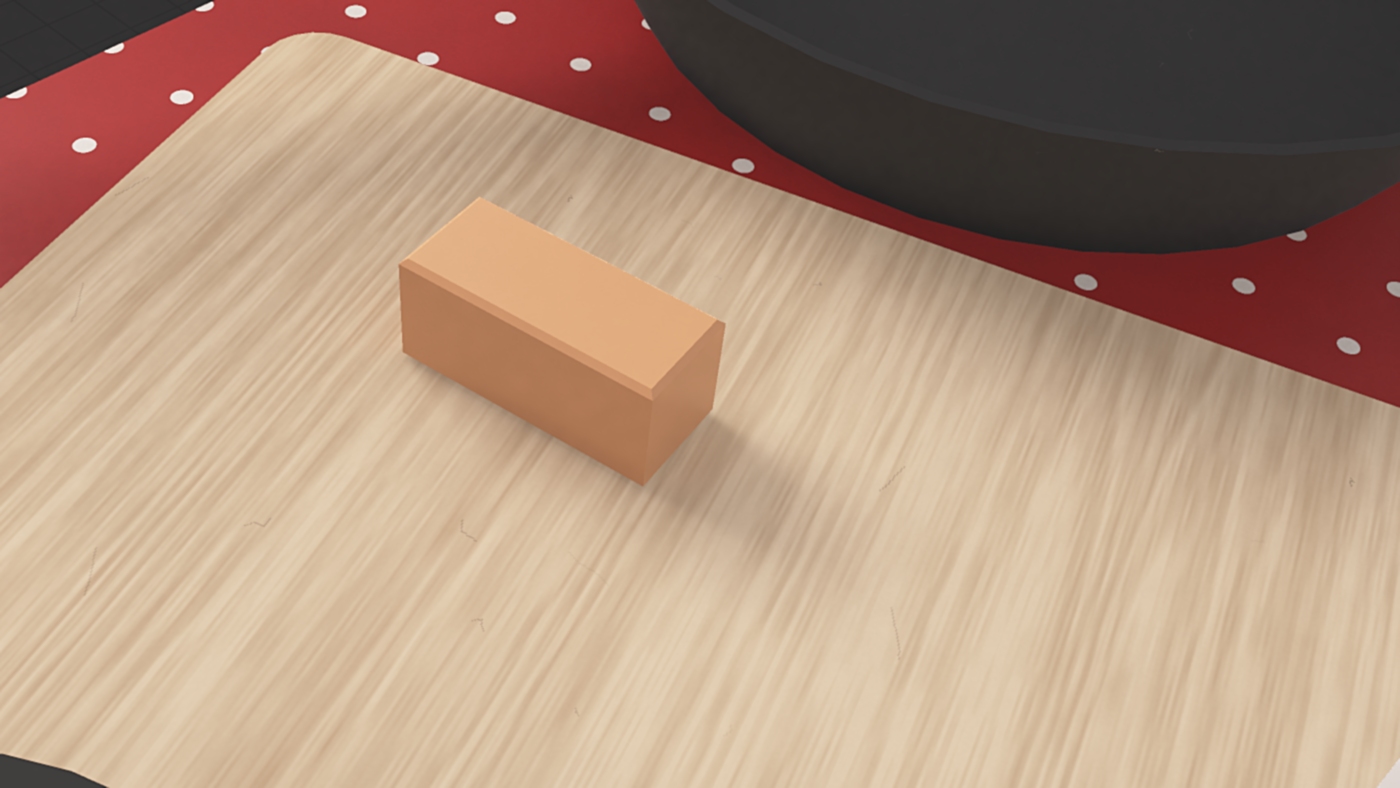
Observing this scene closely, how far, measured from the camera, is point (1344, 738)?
10.14 inches

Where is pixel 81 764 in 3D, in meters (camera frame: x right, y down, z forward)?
(-0.087, 0.052, 0.233)

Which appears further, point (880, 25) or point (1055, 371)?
point (880, 25)

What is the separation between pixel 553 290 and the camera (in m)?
0.274

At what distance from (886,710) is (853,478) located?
0.046 metres

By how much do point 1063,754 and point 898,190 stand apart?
12.2 cm

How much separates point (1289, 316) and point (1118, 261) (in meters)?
0.034

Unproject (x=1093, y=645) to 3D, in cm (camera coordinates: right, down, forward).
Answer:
(6.3, 4.0, 26.5)

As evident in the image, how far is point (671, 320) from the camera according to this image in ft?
0.894

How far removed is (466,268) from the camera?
0.906 ft

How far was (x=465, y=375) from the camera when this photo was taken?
0.937 ft

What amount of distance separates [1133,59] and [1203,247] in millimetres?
60

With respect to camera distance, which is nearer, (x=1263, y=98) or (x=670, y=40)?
(x=670, y=40)

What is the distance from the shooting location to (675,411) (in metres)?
0.273

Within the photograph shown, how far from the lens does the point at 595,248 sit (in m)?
0.317

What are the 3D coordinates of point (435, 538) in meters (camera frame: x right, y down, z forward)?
(-0.043, 0.023, 0.266)

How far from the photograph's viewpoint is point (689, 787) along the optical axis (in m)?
0.240

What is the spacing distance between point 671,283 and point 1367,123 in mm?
166

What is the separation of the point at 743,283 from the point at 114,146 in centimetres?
12.6

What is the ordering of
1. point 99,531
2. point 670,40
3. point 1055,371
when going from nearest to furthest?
point 99,531 < point 1055,371 < point 670,40

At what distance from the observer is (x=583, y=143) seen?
0.339 meters

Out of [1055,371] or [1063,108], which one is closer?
[1055,371]

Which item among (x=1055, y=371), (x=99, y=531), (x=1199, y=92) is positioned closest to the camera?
(x=99, y=531)
